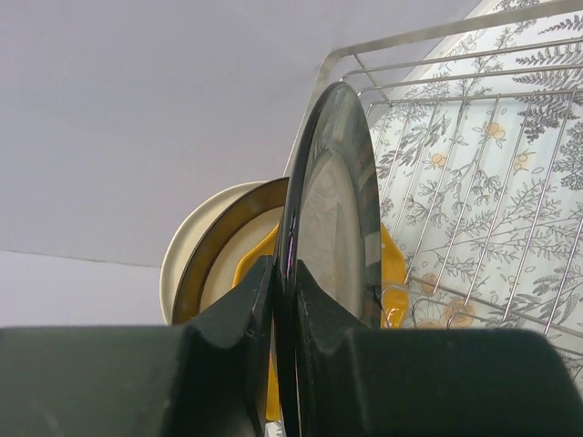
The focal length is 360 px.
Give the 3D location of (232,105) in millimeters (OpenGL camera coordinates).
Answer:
(-57, 128, -393)

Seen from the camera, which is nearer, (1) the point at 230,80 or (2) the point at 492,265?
(2) the point at 492,265

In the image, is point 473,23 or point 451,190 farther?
point 451,190

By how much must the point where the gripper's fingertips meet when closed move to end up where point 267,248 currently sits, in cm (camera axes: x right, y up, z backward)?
(-1.2, -0.3, -13.8)

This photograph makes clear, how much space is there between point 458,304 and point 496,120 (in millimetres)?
185

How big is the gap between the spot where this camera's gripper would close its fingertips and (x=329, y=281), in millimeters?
67

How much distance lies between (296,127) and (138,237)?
0.27 m

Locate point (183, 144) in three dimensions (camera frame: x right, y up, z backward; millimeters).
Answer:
(-116, 89, -410)

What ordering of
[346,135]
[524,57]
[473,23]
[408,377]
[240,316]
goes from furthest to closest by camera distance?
[524,57] → [473,23] → [346,135] → [240,316] → [408,377]

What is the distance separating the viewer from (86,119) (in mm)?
344

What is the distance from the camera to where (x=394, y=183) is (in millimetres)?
412

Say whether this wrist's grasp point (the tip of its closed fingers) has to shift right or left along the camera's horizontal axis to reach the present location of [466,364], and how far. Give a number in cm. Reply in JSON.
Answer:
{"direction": "right", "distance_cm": 1.8}

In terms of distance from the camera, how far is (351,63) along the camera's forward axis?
15.97 inches

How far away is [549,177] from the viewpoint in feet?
1.02

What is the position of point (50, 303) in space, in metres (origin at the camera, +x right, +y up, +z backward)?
(-0.278, -0.097, -0.420)

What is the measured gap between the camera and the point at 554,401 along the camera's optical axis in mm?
30

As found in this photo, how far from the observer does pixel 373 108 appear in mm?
452

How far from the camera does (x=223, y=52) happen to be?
0.34 metres

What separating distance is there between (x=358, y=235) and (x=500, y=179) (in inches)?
7.54

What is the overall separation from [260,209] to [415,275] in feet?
0.62

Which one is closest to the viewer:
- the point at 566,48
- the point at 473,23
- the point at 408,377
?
the point at 408,377

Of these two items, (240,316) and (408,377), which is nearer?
(408,377)

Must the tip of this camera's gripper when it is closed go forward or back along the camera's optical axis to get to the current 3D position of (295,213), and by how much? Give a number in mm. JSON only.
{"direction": "back", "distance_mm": 25}

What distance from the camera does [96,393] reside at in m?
0.03

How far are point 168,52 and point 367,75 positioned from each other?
22.6cm

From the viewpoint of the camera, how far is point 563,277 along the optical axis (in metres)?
0.29

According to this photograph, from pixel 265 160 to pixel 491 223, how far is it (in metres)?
0.27
